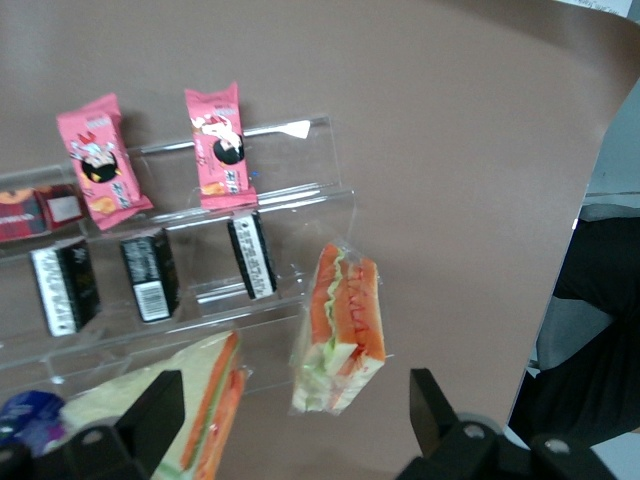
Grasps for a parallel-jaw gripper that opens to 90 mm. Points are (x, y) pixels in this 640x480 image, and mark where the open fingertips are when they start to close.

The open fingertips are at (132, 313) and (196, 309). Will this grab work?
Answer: Yes

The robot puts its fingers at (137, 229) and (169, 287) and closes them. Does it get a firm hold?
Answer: No

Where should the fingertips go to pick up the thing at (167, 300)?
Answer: [[118, 277], [192, 268]]

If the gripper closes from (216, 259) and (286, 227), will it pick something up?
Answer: Yes

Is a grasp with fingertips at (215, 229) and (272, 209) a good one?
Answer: Yes

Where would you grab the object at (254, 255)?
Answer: [[222, 268], [281, 220]]

